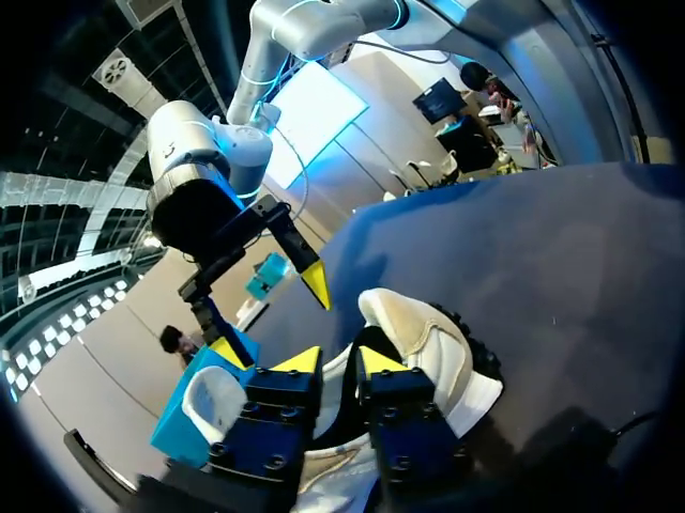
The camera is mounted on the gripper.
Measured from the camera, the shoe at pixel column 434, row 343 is 0.109 metres away.
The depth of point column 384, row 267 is 0.419 metres.
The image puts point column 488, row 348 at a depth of 0.154 metres.
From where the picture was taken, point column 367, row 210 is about 0.874 metres away.
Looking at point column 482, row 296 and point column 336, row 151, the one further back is point column 336, row 151.
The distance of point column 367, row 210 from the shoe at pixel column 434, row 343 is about 0.806 metres.
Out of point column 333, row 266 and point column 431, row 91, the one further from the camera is point column 431, row 91.
